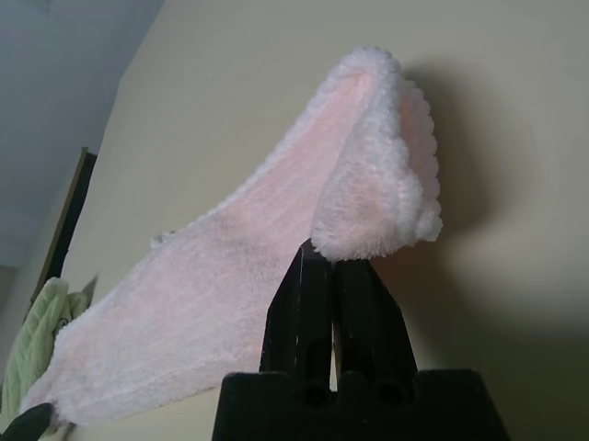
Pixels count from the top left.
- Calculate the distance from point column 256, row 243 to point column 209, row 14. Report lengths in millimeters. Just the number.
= 484
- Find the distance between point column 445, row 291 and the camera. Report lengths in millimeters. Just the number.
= 118
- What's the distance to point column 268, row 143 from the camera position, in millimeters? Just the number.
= 247
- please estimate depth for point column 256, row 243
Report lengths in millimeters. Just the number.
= 172
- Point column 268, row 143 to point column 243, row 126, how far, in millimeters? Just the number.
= 53
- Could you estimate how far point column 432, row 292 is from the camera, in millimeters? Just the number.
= 122
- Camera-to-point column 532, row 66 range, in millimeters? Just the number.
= 121
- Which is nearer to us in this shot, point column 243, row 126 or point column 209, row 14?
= point column 243, row 126
